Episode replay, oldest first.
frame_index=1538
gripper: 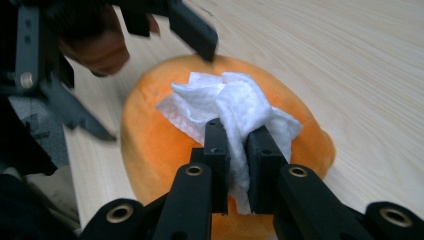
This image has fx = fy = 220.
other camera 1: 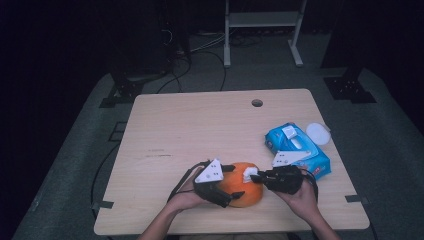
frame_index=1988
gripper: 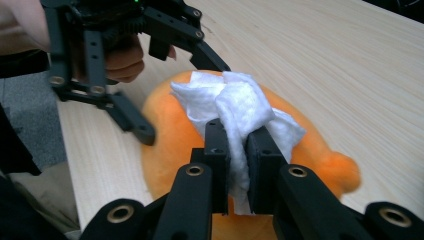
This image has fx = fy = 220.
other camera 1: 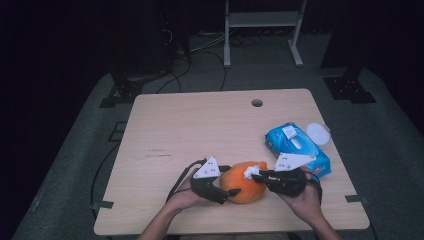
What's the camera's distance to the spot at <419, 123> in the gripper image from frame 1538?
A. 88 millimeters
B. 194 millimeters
B. 194 millimeters
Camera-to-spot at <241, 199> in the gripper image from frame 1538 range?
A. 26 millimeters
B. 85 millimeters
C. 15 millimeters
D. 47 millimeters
B. 85 millimeters
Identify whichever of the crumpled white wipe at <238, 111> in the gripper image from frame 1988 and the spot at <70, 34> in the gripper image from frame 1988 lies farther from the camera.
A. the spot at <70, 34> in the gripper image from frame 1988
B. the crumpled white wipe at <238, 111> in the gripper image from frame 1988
A. the spot at <70, 34> in the gripper image from frame 1988
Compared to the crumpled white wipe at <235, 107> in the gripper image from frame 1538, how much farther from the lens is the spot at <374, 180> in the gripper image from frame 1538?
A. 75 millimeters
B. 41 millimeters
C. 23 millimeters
A. 75 millimeters
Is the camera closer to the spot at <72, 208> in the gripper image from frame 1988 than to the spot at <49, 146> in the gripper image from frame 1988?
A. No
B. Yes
B. Yes
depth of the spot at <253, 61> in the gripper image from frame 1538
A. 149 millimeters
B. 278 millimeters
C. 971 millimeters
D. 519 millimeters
B. 278 millimeters
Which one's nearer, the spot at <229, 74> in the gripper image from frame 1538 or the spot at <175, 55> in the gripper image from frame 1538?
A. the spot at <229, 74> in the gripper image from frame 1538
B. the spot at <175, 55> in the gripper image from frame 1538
A. the spot at <229, 74> in the gripper image from frame 1538
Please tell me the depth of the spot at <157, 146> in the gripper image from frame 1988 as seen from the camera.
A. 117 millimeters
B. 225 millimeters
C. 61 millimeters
A. 117 millimeters
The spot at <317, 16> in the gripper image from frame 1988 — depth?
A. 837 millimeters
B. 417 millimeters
B. 417 millimeters
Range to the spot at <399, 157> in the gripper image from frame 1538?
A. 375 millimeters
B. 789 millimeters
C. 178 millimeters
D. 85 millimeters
C. 178 millimeters
